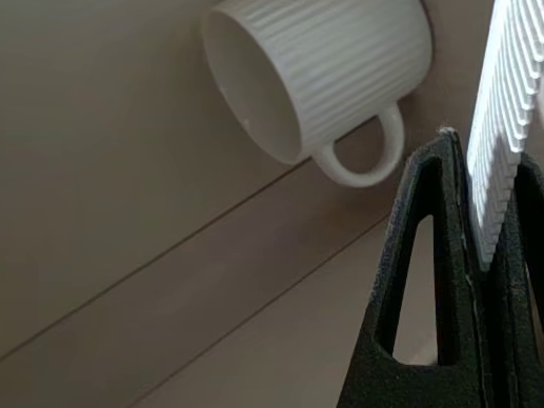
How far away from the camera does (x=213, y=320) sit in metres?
0.40

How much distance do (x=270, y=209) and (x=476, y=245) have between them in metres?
0.32

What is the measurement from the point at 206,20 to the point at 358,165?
0.12m

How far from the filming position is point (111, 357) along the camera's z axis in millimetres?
390

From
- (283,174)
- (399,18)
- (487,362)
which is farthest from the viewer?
(283,174)

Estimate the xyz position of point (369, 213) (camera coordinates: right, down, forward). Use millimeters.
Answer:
(63, 6, 428)

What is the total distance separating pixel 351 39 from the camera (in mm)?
341

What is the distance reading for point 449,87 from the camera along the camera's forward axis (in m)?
0.37

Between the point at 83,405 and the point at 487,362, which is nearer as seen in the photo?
the point at 487,362

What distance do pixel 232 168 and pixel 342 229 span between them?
7.6 centimetres

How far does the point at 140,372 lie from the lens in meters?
0.39

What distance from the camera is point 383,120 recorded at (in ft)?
1.28

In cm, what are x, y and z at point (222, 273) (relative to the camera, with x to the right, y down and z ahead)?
(-2.5, 3.9, 40.6)

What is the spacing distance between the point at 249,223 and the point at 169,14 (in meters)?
0.13

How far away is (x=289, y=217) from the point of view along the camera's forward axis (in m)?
0.42

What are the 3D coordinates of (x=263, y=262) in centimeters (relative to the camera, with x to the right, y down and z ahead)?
(-0.3, 3.3, 41.1)

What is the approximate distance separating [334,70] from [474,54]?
0.241 ft

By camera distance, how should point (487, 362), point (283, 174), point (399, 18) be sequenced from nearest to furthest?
1. point (487, 362)
2. point (399, 18)
3. point (283, 174)

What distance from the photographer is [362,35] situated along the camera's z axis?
34.3 cm

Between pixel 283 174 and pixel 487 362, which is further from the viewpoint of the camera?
pixel 283 174

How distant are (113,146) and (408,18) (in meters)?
0.17

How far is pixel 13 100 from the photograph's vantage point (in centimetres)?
36.7

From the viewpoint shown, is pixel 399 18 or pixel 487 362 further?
pixel 399 18
